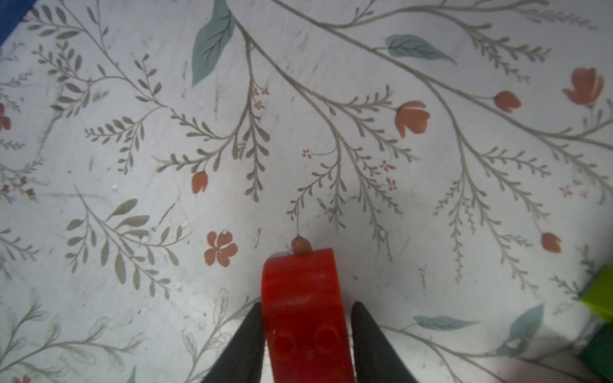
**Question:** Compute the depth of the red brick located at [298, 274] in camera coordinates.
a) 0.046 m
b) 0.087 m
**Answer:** b

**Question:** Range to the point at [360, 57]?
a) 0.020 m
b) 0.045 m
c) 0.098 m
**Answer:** c

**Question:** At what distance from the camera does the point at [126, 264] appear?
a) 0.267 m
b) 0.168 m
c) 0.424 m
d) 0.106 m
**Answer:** d

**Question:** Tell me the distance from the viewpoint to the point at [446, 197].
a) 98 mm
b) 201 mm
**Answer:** a

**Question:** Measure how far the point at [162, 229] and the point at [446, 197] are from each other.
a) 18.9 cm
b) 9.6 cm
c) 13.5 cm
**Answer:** c

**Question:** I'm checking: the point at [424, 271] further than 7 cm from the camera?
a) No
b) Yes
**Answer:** b

